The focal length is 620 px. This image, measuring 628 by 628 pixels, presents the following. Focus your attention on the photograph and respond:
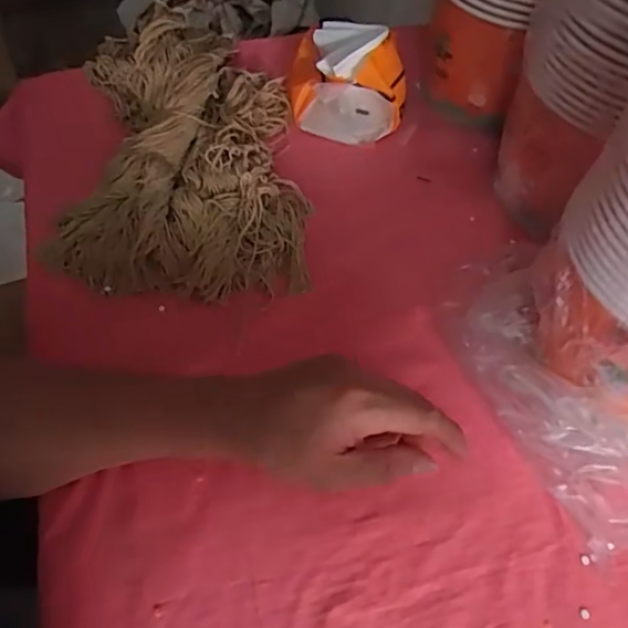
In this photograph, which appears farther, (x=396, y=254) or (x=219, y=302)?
(x=396, y=254)

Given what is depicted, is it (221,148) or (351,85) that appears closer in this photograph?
(221,148)

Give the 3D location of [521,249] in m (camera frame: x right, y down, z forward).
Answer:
(0.189, -0.060, 0.575)

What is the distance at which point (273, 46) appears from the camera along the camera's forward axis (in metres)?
0.751

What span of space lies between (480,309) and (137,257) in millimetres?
286

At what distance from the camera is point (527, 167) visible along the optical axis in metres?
0.563

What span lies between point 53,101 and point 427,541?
23.55 inches

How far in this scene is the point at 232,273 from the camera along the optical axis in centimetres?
54.3

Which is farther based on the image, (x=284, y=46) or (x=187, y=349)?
(x=284, y=46)

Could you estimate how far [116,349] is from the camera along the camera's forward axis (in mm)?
504

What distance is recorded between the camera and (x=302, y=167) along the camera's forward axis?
0.641 m

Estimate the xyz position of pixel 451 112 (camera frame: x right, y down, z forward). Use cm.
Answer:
(15.1, -22.2, 68.0)

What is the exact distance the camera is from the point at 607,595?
427 mm

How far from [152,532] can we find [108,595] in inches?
1.77

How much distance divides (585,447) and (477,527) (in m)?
0.097

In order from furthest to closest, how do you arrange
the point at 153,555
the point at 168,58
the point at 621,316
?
the point at 168,58, the point at 153,555, the point at 621,316

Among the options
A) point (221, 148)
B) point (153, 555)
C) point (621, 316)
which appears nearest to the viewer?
point (621, 316)

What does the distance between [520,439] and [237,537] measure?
0.703ft

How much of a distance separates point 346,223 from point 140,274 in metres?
0.208

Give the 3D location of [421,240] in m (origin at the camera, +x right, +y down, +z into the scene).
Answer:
(0.103, -0.071, 0.602)

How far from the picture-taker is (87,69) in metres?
0.676

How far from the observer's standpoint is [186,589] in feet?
1.348

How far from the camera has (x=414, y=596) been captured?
41.8cm
